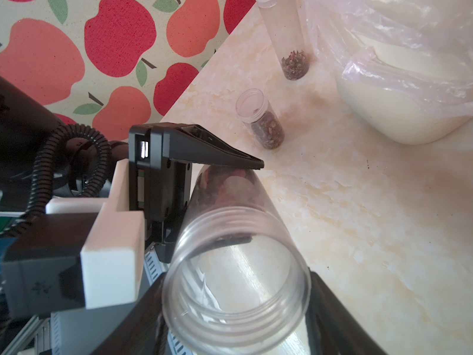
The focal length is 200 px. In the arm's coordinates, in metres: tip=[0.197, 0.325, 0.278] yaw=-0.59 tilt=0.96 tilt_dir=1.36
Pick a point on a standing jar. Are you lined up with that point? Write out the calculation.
Standing jar: at (287, 37)
Going straight down, the gripper lands at: (316, 269)
Offset right in the picture ≈ 0.015 m (as if seen from straight overhead; perspective puts the point's pixel left of the landing spot)
Offset up in the picture ≈ 0.355 m
Picture right, in the arm's axes = (cos(yaw), sin(yaw)) = (cos(-0.59), sin(-0.59)) = (0.831, -0.556)
Picture up, in the arm's axes = (-sin(yaw), cos(yaw)) = (0.556, 0.831)
Move = offset right * picture right + offset up * picture up = 0.015 * (0.831, -0.556) + 0.355 * (0.556, 0.831) = (0.210, 0.287) m
Target = tip + move = (0.197, 0.325) + (0.210, 0.287) = (0.407, 0.612) m
Distance to move = sqrt(0.210^2 + 0.287^2) = 0.356 m
Lined up (within 0.02 m)? 0.356 >= 0.02, so no
